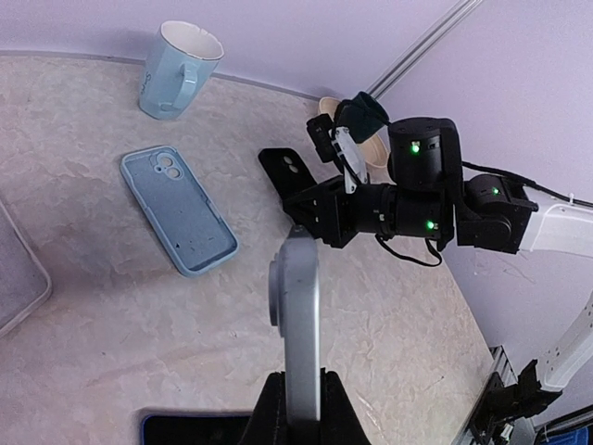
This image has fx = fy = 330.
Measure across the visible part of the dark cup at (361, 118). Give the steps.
Actual span ≈ 9.1 cm
Edges: (347, 100), (373, 134)
Span in the image = √((373 - 347)² + (134 - 100)²) = 43 px
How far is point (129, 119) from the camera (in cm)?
35.3
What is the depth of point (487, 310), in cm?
68.3
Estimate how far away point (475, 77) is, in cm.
65.1
